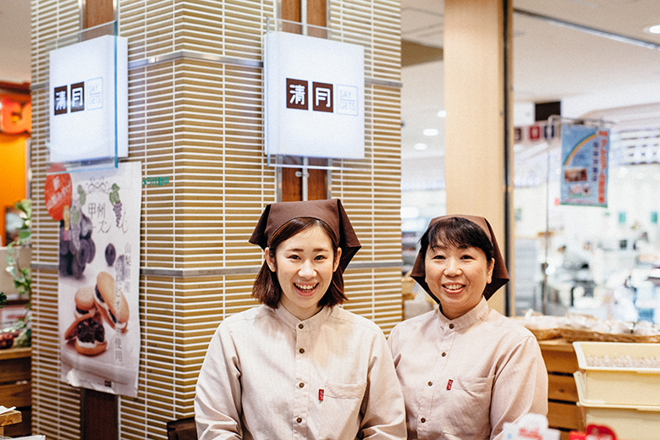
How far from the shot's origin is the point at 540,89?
29.7 ft

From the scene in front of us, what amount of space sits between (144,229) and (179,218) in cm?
28

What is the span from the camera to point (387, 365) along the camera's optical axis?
2.06 m

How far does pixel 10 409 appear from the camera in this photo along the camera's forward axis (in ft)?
7.12

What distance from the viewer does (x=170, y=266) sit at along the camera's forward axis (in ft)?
9.81

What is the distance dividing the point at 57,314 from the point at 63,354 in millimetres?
241

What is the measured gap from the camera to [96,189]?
3.30m

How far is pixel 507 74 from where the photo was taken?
4914mm

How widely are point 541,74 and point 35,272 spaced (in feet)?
22.0

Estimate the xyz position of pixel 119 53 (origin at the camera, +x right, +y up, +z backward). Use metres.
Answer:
(-1.07, 0.85, -3.12)

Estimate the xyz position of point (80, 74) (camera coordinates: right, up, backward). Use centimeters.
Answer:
(-131, 77, -322)

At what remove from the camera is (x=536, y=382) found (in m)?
1.96

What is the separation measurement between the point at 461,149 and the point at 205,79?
2484 mm

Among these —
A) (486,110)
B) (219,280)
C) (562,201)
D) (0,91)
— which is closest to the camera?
(219,280)

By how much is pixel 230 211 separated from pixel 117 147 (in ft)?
2.16

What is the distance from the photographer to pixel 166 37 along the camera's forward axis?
3018mm

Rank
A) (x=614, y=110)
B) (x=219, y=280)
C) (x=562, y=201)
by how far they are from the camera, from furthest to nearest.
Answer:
(x=614, y=110), (x=562, y=201), (x=219, y=280)

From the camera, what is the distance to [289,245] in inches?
77.2

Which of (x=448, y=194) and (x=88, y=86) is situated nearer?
(x=88, y=86)

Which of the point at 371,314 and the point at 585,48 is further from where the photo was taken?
the point at 585,48

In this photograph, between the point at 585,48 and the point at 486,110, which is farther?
the point at 585,48

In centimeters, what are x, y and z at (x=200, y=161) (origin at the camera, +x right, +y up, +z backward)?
(-63, 29, -299)

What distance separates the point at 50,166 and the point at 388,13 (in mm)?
2182
